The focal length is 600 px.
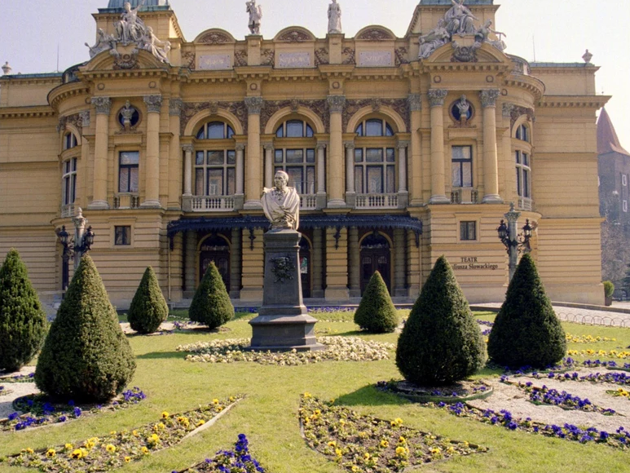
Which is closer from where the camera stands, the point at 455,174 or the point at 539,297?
the point at 539,297

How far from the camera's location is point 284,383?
1157cm

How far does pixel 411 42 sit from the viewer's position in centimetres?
3751

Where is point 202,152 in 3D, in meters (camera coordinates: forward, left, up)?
(38.13, 7.15, 5.36)

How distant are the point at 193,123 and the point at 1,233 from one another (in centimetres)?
1632

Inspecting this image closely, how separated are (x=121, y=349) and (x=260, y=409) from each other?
2551 mm

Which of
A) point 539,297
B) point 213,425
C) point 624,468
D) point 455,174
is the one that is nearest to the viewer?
point 624,468

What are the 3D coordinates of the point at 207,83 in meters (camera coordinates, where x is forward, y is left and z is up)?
(37.40, 6.72, 9.54)

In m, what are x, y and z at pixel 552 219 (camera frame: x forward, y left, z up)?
(40.24, -15.66, 1.11)

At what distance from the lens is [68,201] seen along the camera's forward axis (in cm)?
3857

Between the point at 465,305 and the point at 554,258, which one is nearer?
the point at 465,305

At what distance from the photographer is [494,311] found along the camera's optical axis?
29.5 meters

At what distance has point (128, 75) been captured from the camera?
118 ft

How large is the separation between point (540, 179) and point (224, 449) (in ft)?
124

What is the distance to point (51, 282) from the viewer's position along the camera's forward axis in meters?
40.9

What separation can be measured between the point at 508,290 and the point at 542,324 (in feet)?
3.77

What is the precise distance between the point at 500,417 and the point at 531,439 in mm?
984

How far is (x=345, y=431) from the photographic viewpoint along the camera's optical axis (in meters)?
8.28

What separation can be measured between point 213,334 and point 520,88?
2714 cm

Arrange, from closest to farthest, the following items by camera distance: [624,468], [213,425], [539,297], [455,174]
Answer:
1. [624,468]
2. [213,425]
3. [539,297]
4. [455,174]

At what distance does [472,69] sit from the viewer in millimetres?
36139

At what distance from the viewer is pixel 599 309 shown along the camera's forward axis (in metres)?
29.7

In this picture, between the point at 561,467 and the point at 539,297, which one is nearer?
the point at 561,467
